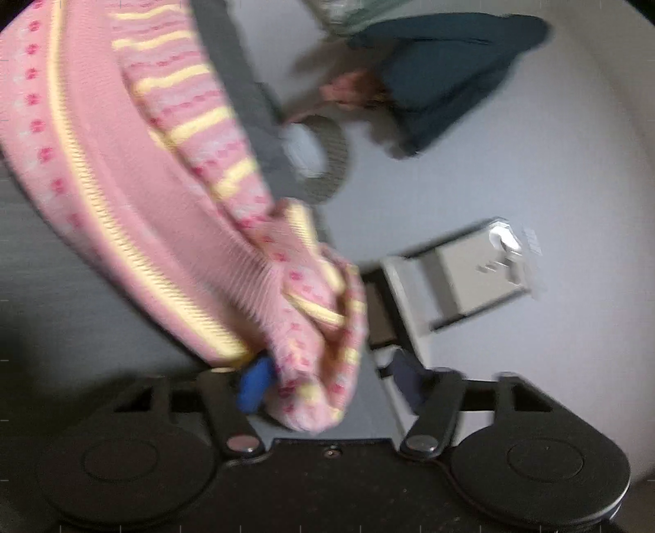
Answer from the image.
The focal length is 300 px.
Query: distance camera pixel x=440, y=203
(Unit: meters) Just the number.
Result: 1.41
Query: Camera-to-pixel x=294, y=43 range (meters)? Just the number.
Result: 1.03
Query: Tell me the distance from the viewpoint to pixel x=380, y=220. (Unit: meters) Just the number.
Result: 1.53
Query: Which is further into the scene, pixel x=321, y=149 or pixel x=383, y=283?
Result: pixel x=321, y=149
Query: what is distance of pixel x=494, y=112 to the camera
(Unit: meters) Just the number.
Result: 1.21
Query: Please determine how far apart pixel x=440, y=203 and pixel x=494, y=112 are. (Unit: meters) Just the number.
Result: 0.58
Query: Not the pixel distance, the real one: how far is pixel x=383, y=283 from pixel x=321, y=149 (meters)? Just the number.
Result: 0.91
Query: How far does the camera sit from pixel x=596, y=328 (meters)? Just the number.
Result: 1.18
